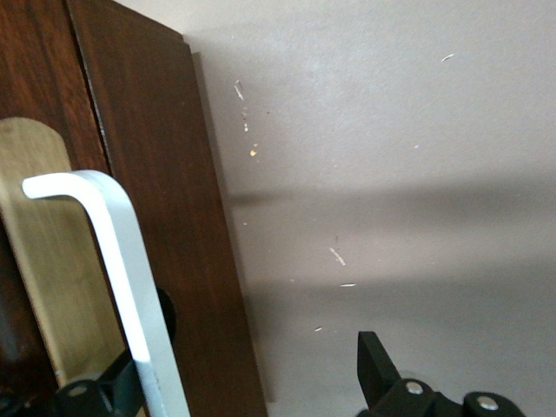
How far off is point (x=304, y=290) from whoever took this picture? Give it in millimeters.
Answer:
About 267 millimeters from the camera.
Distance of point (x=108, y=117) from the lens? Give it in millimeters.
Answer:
Close to 158 millimeters.
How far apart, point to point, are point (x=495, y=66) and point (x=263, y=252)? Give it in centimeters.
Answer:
Best guess: 20 centimeters.
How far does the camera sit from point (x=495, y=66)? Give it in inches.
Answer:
Depth: 8 inches.
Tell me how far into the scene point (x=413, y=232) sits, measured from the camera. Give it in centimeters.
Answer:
I'd estimate 23 centimeters.
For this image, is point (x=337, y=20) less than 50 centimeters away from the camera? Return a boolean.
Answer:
True
